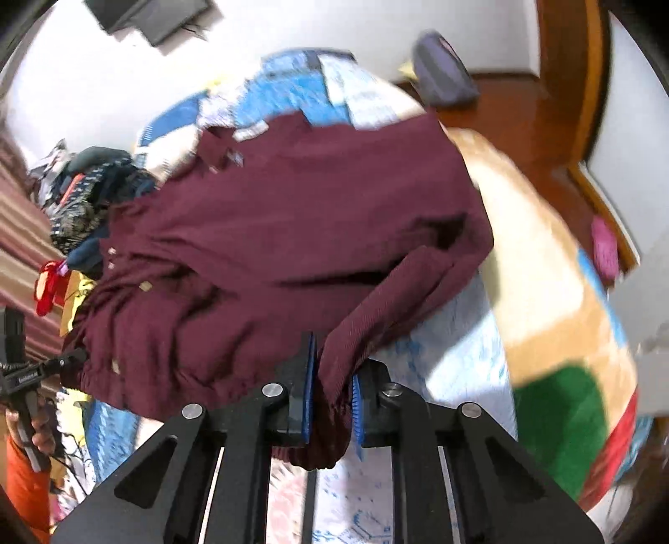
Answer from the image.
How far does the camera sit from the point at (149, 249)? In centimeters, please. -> 25.7 cm.
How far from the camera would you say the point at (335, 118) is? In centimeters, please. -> 42.4 cm.
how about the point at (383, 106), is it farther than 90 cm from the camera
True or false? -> False.
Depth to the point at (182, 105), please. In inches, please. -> 23.7 in.
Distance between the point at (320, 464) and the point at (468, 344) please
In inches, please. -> 4.7 in.
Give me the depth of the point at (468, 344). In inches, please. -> 5.9 in.
